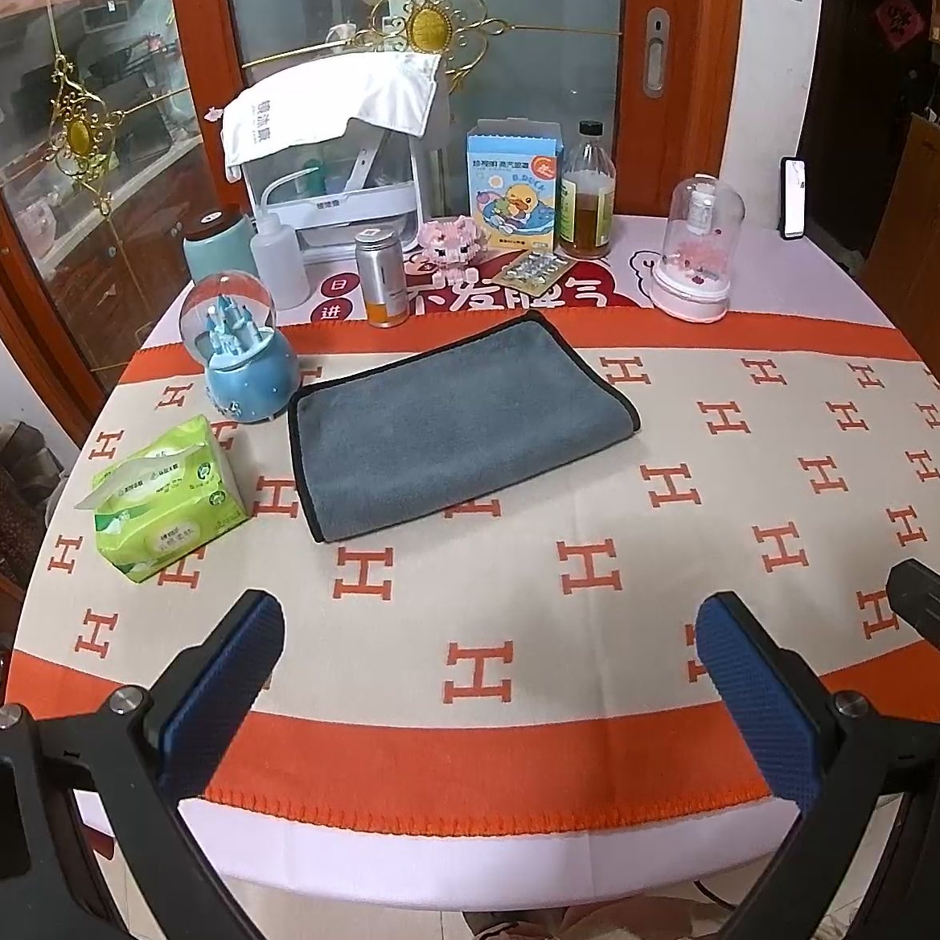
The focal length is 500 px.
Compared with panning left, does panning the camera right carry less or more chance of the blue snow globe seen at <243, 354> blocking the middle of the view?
Less
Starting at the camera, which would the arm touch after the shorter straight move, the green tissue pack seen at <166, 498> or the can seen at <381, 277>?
The green tissue pack
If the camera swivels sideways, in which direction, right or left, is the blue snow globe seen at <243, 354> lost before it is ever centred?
Right
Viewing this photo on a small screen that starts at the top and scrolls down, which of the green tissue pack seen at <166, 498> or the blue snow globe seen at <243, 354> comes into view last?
The green tissue pack
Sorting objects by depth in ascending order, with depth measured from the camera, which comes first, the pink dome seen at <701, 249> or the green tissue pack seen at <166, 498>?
The green tissue pack
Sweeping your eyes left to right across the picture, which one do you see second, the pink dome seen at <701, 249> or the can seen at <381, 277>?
The pink dome
